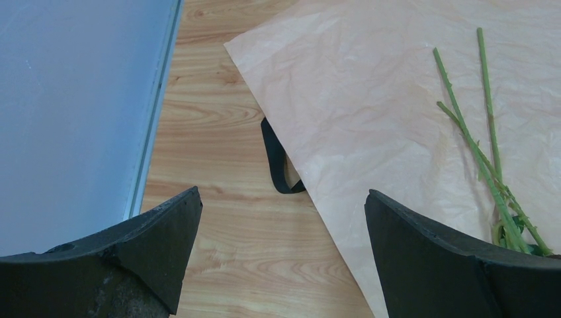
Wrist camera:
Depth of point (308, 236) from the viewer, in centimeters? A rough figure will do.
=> 35 cm
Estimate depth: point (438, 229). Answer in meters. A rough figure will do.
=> 0.09 m
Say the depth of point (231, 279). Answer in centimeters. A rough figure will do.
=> 35 cm
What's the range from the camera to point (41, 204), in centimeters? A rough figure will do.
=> 32 cm
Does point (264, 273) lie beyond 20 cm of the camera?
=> yes
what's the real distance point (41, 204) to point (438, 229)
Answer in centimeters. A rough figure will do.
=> 40 cm
